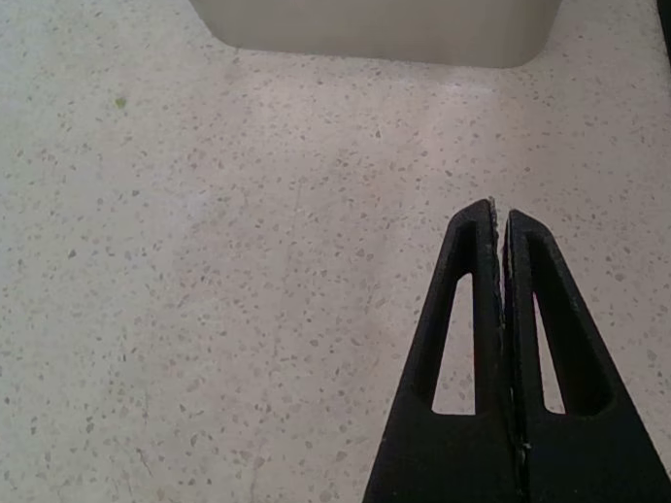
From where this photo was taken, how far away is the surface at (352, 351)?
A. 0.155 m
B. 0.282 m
B
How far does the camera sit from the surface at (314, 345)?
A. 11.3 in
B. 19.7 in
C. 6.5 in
A
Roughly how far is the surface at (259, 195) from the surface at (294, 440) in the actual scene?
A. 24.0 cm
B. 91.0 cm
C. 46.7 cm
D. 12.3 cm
D
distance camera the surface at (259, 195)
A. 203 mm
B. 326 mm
B
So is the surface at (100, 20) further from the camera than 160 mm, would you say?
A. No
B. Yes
B
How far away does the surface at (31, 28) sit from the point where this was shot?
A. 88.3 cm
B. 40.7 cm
B
